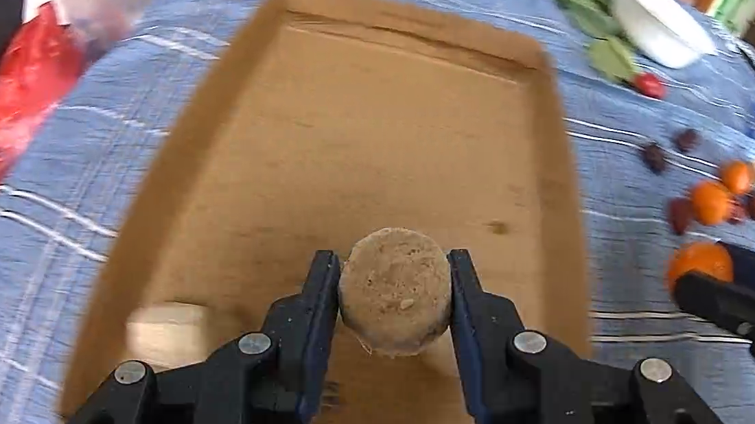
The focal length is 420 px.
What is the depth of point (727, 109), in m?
0.388
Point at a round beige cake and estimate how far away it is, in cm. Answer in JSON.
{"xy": [396, 300], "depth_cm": 9.5}
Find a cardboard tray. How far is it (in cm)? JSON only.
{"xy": [367, 129], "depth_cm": 25.4}
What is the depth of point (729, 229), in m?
0.265
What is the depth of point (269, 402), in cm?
6.5
